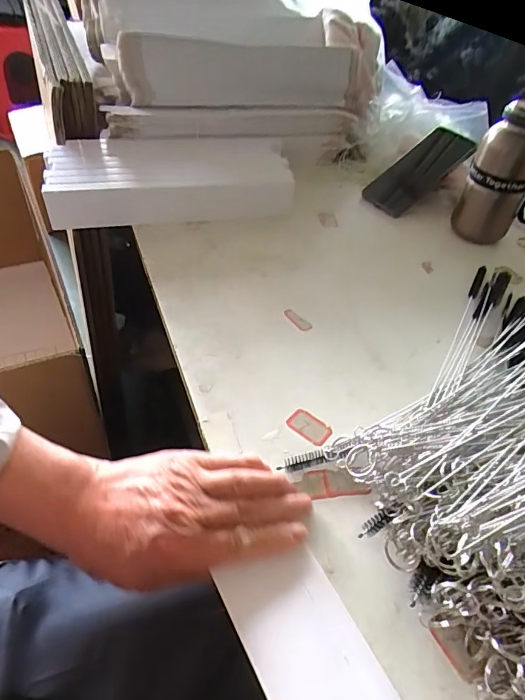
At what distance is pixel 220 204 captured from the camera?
56.9 cm

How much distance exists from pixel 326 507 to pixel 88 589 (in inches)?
9.71

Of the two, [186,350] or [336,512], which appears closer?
[336,512]

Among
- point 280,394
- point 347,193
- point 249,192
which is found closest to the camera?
point 280,394

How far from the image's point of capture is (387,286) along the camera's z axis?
51.8cm

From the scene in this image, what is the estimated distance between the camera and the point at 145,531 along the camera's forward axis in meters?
0.283

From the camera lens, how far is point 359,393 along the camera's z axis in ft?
1.360

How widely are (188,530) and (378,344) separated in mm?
264

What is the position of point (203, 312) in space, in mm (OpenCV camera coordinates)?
(-62, -39, 478)

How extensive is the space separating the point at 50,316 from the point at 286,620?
962mm

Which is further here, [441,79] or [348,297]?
[441,79]

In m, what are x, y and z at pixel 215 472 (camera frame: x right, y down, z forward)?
(-0.033, 0.086, 0.315)

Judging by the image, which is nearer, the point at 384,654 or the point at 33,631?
the point at 384,654

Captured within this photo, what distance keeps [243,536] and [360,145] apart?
0.635 meters

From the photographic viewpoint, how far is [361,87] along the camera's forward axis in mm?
701

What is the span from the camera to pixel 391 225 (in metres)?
0.608

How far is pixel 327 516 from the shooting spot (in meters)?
0.328

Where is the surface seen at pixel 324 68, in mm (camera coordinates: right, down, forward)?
(90, -405, 649)

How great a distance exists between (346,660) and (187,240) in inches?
18.04

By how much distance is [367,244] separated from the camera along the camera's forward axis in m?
0.573

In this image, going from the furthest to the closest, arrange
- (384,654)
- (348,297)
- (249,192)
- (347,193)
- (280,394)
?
1. (347,193)
2. (249,192)
3. (348,297)
4. (280,394)
5. (384,654)

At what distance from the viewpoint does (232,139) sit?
2.163 feet

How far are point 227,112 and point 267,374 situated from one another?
1.418ft
